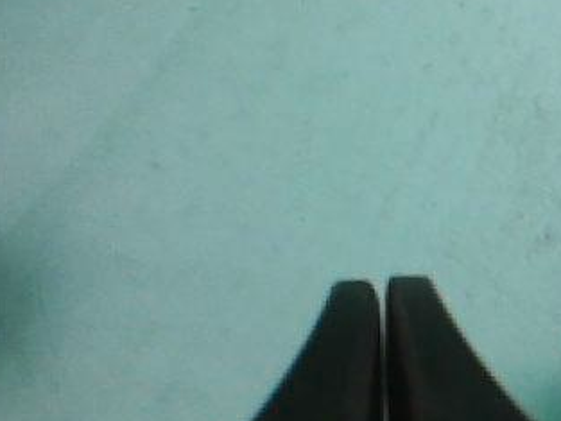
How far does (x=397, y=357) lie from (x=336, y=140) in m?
0.116

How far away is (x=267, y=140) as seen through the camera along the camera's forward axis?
0.198m

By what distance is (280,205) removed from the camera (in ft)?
0.655

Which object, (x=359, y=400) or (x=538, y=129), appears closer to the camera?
(x=359, y=400)

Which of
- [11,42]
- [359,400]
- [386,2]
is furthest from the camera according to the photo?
[386,2]

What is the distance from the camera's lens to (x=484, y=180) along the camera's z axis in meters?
0.237

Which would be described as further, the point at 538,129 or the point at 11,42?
the point at 538,129

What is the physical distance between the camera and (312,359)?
3.78 inches

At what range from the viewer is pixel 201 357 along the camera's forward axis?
0.189m

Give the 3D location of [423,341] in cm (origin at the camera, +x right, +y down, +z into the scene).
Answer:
(1.6, 1.4, 9.8)

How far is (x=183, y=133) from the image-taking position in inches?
7.34

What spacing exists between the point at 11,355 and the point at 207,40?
2.85 inches

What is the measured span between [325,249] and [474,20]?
0.264 ft

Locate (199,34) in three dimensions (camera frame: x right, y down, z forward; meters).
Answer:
(-0.017, -0.037, 0.189)

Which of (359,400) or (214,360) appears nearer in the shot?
(359,400)

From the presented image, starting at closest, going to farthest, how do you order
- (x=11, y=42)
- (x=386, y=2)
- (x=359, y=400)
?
(x=359, y=400) → (x=11, y=42) → (x=386, y=2)

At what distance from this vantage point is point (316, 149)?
20.6cm

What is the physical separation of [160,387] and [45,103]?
6.0 centimetres

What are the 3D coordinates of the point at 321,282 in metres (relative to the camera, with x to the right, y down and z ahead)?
(0.010, 0.016, 0.206)

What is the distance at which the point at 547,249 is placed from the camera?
9.91 inches

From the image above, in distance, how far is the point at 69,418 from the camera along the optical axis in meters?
0.173

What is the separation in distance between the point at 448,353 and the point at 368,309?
15 mm
